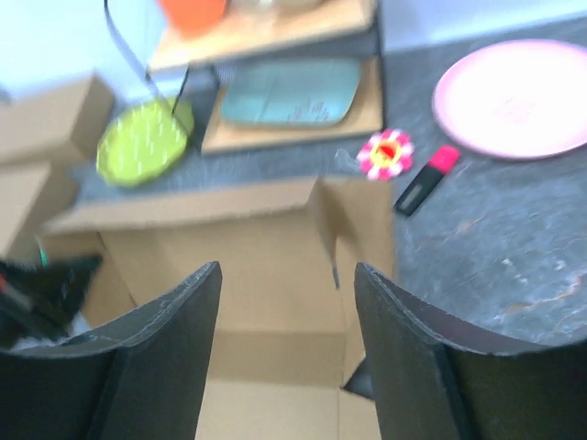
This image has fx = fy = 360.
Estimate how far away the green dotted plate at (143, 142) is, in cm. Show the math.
Real size ≈ 19.0 cm
Opposite edges: (101, 175), (190, 107)
Size in the image = √((190 - 101)² + (175 - 107)²) = 112 px
Depth = focal length × real size / size in the image = 360 × 19.0 / 112 = 61.1 cm
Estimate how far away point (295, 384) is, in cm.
36.9
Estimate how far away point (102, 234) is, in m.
0.374
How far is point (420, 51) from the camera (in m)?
0.565
